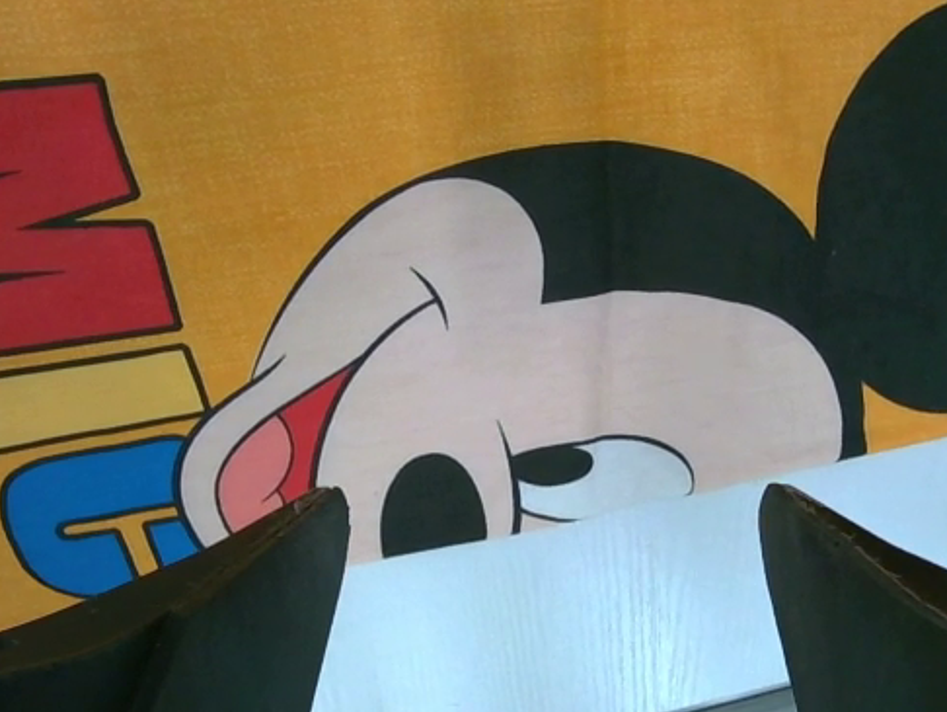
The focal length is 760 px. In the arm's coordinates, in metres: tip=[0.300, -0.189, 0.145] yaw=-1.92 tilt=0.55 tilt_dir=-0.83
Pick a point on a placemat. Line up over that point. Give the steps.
Placemat: at (497, 55)
Going straight down, the gripper lands at: (455, 326)
Error right in the image ≈ 0.017 m
Error up in the image ≈ 0.086 m
Image right, in the arm's axes = (cos(yaw), sin(yaw)) = (cos(-1.92), sin(-1.92)) = (-0.342, -0.940)
Image up, in the arm's axes = (-sin(yaw), cos(yaw)) = (0.940, -0.342)
Move = error right × image right + error up × image up = 0.017 × (-0.342, -0.940) + 0.086 × (0.940, -0.342) = (0.075, -0.045) m
Goal = tip + move = (0.300, -0.189) + (0.075, -0.045) = (0.375, -0.234) m
Distance to move = √(0.075² + (-0.045)²) = 0.087 m
Already lined up (within 0.02 m)? 0.087 ≥ 0.02, so no
